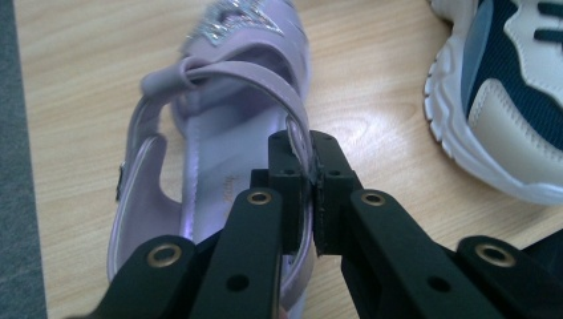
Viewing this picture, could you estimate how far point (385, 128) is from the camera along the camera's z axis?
6.98 inches

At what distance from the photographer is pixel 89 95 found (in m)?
0.17

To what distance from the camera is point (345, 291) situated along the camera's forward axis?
14.0 cm

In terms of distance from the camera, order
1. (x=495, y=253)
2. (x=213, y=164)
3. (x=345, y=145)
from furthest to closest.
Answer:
(x=345, y=145), (x=213, y=164), (x=495, y=253)

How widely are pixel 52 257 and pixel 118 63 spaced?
0.11 meters

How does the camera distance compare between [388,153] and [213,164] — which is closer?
[213,164]

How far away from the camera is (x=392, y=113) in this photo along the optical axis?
18.2cm

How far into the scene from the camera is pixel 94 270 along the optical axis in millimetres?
132

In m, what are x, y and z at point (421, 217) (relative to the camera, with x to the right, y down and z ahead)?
(0.078, 0.032, 0.158)

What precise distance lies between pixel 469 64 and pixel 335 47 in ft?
0.27

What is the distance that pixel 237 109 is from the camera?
0.12 metres

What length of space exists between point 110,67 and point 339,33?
152mm

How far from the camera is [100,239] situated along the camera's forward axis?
0.449 ft

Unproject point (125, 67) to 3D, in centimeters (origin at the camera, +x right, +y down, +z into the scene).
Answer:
(-9.5, -5.6, 17.5)

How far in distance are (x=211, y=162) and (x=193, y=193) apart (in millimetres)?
15

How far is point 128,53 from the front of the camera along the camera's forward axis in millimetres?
179

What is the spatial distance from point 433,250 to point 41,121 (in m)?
0.19

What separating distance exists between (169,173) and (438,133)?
0.515 feet

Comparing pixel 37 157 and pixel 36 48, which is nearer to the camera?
pixel 37 157

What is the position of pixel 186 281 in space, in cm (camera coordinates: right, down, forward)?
(-1.8, 2.4, 5.6)

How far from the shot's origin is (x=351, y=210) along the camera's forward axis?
0.248 feet

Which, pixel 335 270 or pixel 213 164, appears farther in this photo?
pixel 335 270

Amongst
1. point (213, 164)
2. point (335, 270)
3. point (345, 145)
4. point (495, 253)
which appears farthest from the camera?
point (345, 145)
